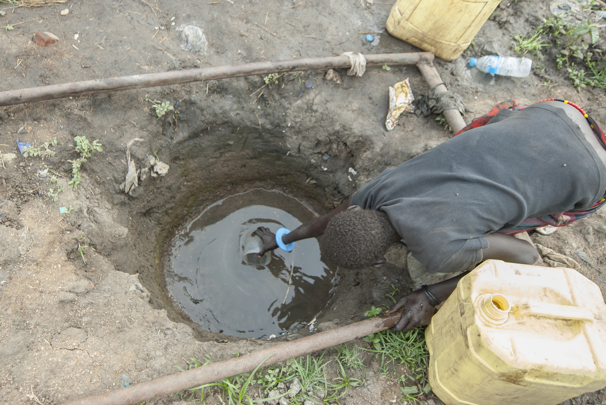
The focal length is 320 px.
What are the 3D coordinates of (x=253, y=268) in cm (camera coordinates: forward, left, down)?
(289, 44, 60)

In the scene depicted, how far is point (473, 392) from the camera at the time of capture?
1.42m

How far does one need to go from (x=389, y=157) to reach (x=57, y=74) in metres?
2.53

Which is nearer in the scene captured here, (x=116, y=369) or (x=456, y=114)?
(x=116, y=369)

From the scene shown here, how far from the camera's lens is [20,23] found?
2.39 meters

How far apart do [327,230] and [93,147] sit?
5.73ft

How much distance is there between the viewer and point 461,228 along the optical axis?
1447mm

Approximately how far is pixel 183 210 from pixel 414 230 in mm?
2305

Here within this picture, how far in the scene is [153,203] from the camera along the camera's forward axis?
272 cm

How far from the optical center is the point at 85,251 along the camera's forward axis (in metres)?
2.00

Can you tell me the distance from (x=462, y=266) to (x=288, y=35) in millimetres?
2280

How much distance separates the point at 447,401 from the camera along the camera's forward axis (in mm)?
1614

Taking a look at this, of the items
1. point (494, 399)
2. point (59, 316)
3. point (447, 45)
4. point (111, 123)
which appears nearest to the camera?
point (494, 399)

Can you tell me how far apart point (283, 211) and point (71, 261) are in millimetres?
1871

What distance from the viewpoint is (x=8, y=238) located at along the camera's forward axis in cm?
182

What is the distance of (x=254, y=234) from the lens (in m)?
2.95

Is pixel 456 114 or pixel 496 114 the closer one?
pixel 496 114

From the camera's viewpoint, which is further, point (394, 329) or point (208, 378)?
point (394, 329)

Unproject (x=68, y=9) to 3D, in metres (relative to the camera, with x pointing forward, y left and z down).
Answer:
(2.50, 1.83, -1.51)

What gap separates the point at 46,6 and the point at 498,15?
3.91 m

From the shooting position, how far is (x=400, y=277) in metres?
2.22

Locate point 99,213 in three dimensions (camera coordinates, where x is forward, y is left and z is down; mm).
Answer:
(2197, 1396, 79)

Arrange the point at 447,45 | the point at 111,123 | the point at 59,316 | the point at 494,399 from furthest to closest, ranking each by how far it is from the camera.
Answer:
the point at 447,45 > the point at 111,123 > the point at 59,316 > the point at 494,399
